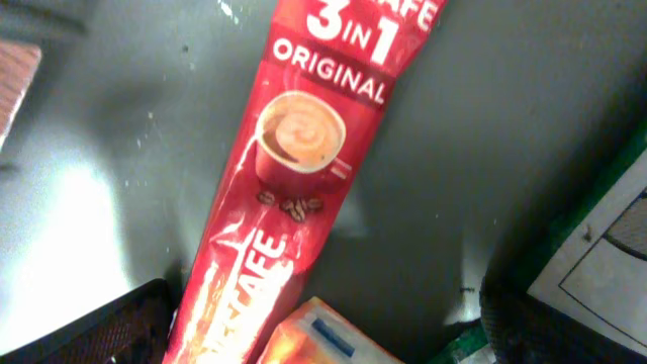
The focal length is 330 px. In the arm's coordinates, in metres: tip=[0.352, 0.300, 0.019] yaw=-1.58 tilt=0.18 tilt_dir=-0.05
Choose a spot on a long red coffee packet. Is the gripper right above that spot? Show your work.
Long red coffee packet: at (345, 43)
Going straight down, the gripper lands at: (323, 298)
Offset right in the picture ≈ 0.004 m
Offset up in the picture ≈ 0.068 m
Picture right, in the arm's axes = (cos(yaw), sin(yaw)) = (cos(-1.58), sin(-1.58)) = (-0.009, -1.000)
Picture up, in the arm's axes = (-sin(yaw), cos(yaw)) = (1.000, -0.009)
Move = offset right × picture right + offset up × picture up = 0.004 × (-0.009, -1.000) + 0.068 × (1.000, -0.009) = (0.068, -0.005) m
Goal = tip + move = (0.352, 0.300) + (0.068, -0.005) = (0.420, 0.295) m
Length of the move = √(0.068² + (-0.005)²) = 0.068 m
Lined up (within 0.02 m)? 0.068 ≥ 0.02, so no
